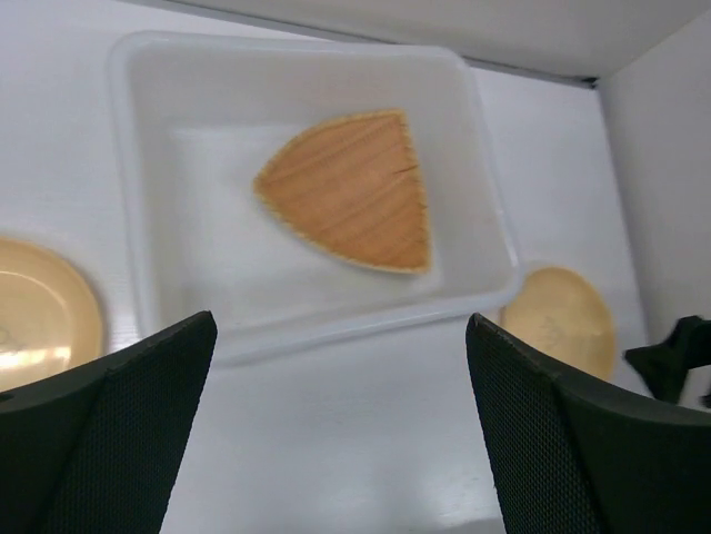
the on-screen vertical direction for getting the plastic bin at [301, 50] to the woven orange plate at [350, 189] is down
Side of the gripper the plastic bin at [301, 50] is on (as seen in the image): left
